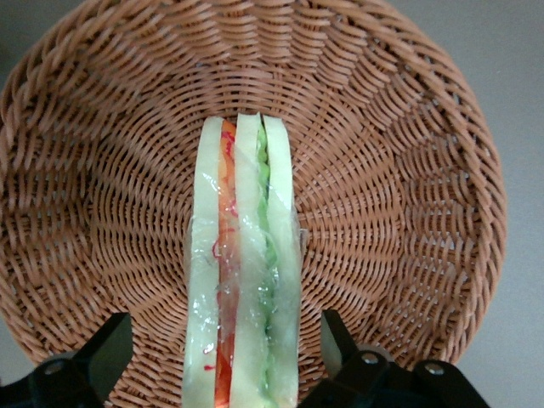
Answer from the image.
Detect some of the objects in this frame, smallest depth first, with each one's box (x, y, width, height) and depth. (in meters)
1. wrapped sandwich: [182, 114, 119, 294]; 0.124 m
2. brown wicker basket: [0, 0, 506, 407]; 0.212 m

